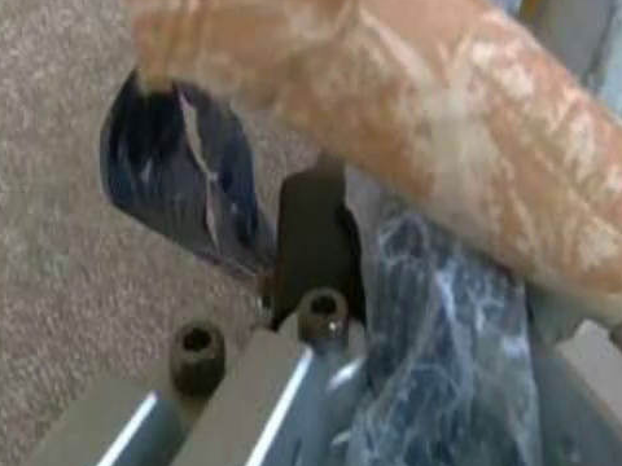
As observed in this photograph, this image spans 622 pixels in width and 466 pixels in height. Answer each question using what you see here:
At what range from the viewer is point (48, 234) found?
12.36 inches

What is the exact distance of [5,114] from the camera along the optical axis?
320mm

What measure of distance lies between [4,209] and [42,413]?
0.08 meters

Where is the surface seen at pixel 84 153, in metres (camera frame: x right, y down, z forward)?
(-0.117, -0.031, 0.326)

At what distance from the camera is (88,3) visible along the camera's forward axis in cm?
34.1

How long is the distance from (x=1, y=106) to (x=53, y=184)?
0.04 meters

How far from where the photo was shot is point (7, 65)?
1.065 feet

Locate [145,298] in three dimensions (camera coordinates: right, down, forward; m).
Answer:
(-0.083, 0.024, 0.318)

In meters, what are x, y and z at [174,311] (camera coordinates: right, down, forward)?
(-0.069, 0.029, 0.320)

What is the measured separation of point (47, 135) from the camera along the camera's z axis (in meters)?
0.32

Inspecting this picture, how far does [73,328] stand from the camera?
0.31m

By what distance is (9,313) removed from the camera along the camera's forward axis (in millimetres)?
303

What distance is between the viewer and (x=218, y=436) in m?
0.08

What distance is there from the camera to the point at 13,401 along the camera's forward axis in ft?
0.97
